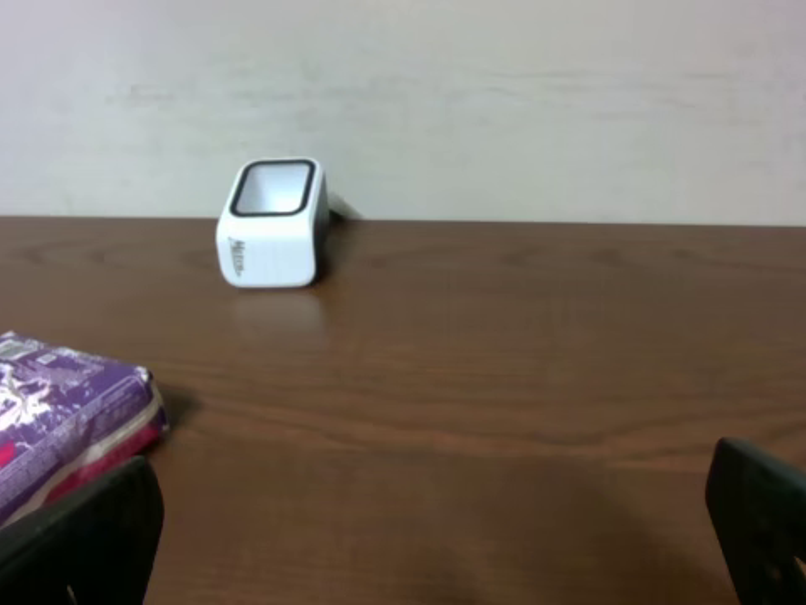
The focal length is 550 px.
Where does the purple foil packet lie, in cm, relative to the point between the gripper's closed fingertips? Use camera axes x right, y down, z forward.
(-20.0, 2.3, 18.5)
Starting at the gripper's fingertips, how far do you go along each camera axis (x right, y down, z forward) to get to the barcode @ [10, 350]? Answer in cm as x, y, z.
(-25.4, -0.4, 23.9)
